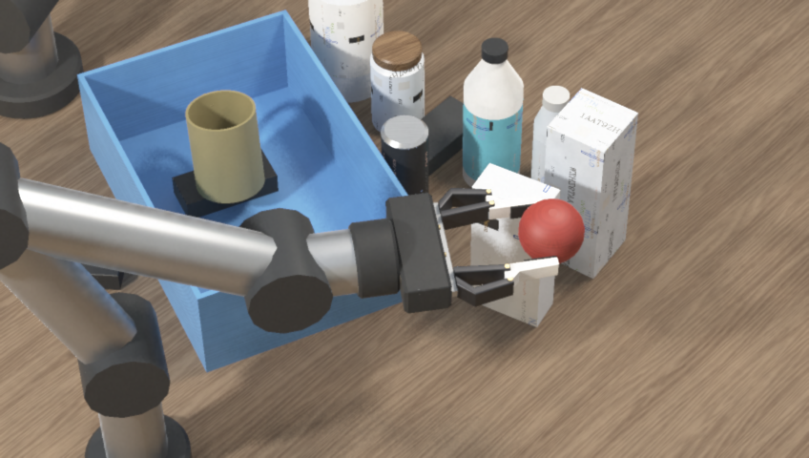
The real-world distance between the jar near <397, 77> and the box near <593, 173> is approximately 1 foot.
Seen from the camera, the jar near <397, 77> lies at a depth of 8 feet.
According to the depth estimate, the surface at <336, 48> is 8 feet from the camera.
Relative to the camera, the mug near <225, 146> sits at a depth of 7 feet.
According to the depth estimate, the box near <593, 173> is 7 feet from the camera.
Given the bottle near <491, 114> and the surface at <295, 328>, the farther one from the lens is the bottle near <491, 114>.
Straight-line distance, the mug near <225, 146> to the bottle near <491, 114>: 1 foot.
